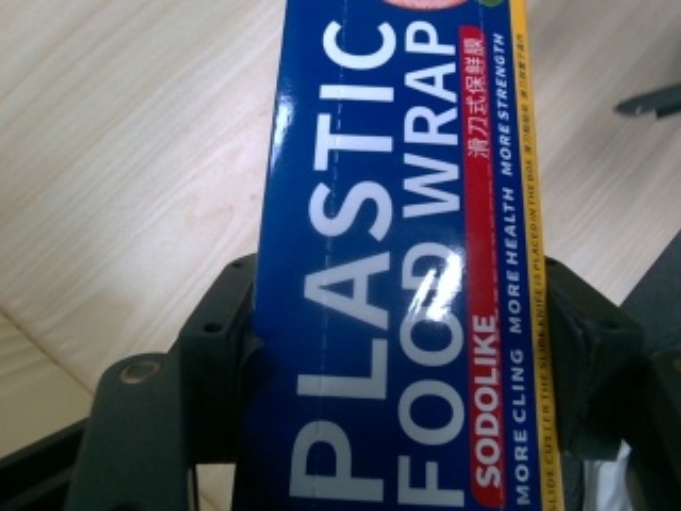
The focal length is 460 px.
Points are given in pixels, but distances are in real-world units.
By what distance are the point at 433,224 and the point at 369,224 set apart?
0.01 meters

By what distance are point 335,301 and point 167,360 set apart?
0.03 meters

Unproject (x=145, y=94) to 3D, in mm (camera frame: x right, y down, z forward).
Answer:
(-114, -94, 271)

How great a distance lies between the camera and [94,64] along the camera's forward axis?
0.27m

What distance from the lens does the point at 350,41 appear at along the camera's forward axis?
0.10 meters

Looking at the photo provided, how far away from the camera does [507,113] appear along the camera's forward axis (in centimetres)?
9.6

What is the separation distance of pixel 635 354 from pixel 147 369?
0.07m

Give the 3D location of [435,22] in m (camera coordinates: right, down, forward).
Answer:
(0.022, -0.054, 0.106)

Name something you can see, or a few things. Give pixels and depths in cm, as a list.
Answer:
- box (394,265): 8.7 cm

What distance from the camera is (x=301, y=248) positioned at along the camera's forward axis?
3.47 inches

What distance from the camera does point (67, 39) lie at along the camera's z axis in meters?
0.26

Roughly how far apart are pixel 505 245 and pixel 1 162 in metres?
0.28

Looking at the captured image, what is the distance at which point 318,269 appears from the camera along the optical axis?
87mm

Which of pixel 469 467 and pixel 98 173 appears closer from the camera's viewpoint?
pixel 469 467

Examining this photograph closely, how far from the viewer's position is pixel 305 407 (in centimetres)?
8.0

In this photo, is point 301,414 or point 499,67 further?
point 499,67

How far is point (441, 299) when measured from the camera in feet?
0.28
